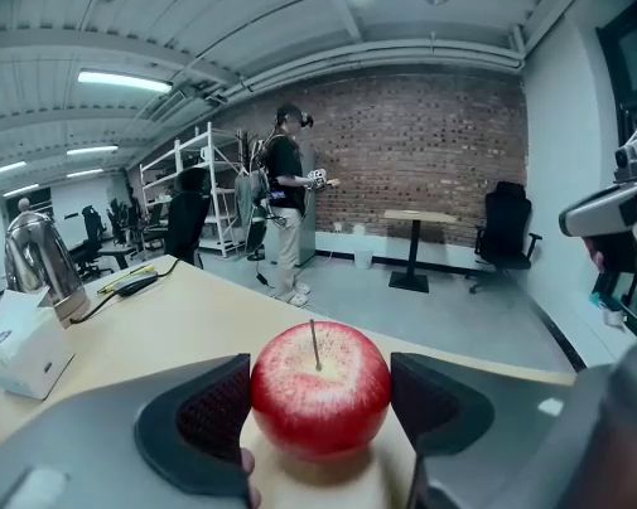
distance from pixel 318,313 to the person near 284,200 in m? No need to be exact. Number only. -> 0.9
For my depth test, please say which of the person near 284,200 and the apple near 321,386 is the farther object. -> person
camera to pixel 376,197 distance pls
[m] No need to be exact. Number only. -> 2.3
Which has the larger depth value, pixel 210,267 or pixel 318,313? -> pixel 210,267
How far back from the lens is pixel 387,309 in m? No need to be exact. Number only. -> 1.5
Tell me how far into the scene pixel 276,240 sits, measured from the camera. [m] No need to be exact. Number only. -> 2.3
What's the range from the camera to pixel 411,197 in m? No need to be exact. Number only. -> 2.1
What's the spatial distance between pixel 210,267 and the apple near 321,386 in m? No need to be exact. Number only. -> 2.8
